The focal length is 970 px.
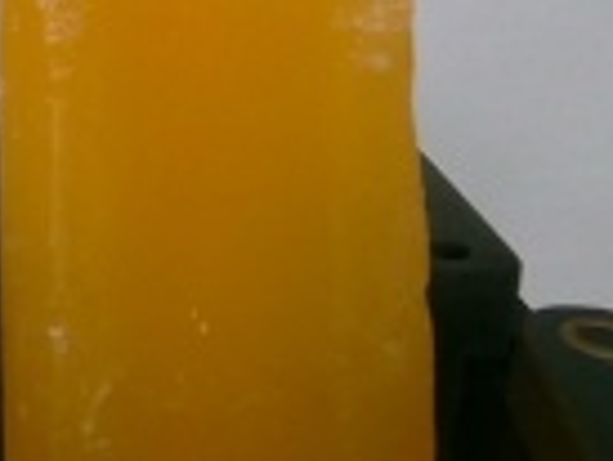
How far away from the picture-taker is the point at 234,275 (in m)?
0.076

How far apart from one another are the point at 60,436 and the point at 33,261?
0.045 ft

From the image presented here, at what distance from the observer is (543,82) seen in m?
0.271

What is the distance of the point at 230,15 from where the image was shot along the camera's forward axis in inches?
3.01

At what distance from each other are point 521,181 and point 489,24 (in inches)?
1.71

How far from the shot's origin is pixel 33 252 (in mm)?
73

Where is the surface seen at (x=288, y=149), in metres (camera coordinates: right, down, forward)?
(-0.002, -0.006, 0.077)

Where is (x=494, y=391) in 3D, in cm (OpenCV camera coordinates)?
(1.5, 1.4, 8.8)

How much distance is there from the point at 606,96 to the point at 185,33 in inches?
8.41

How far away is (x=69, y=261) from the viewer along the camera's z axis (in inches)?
2.87

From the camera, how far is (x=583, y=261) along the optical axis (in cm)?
26.1

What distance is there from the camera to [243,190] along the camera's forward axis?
76mm

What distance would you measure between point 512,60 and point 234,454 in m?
0.214

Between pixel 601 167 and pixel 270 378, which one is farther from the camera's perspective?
pixel 601 167

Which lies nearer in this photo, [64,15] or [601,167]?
[64,15]

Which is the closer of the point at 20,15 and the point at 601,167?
the point at 20,15

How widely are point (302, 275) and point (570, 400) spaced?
0.021 metres

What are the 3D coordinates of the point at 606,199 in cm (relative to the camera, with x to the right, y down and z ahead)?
(7.3, -0.8, 26.5)

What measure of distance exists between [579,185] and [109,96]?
208 millimetres

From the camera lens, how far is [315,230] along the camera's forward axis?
0.078 m

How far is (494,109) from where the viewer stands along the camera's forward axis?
10.55 inches
